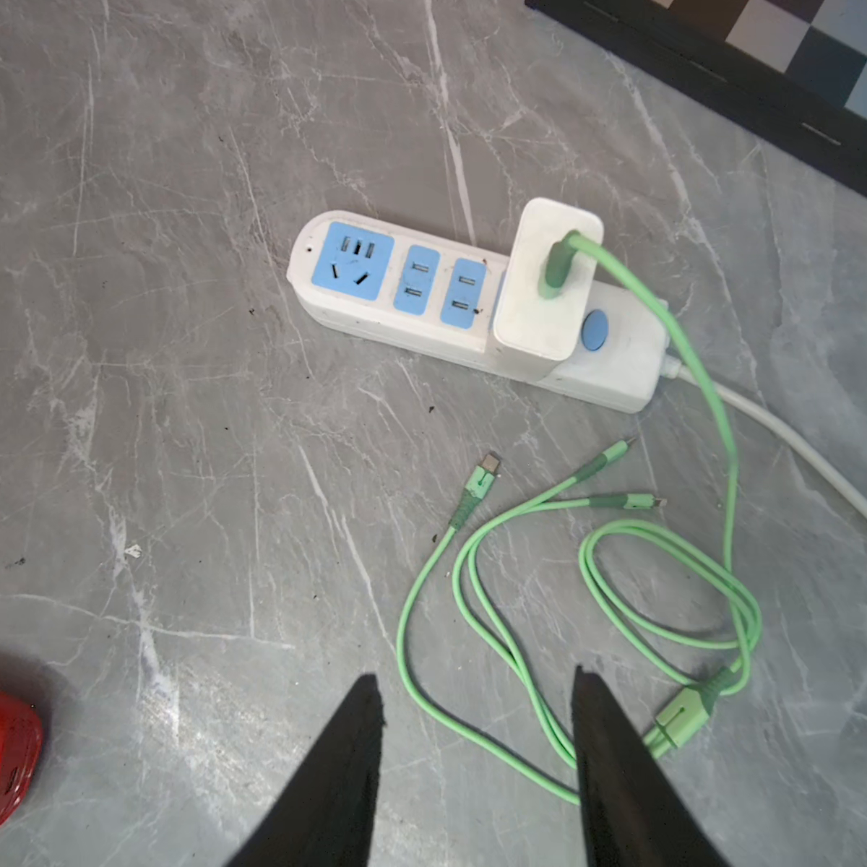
remaining TCP advance to the white charger block seen at [533, 323]: 115 mm
the white charger block seen at [533, 323] left-right relation to gripper: right
